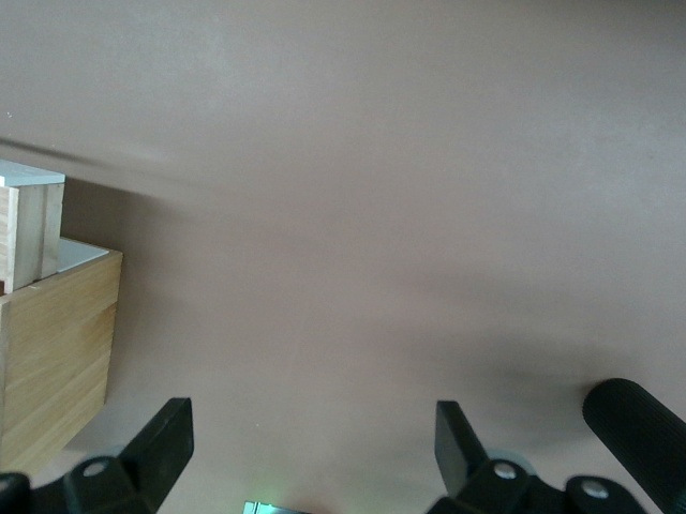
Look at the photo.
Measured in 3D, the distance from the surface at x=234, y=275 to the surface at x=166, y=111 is 0.229 m.
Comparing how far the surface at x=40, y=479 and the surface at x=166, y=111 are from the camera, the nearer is the surface at x=166, y=111.
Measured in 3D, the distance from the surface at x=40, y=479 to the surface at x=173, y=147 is 0.585 m.
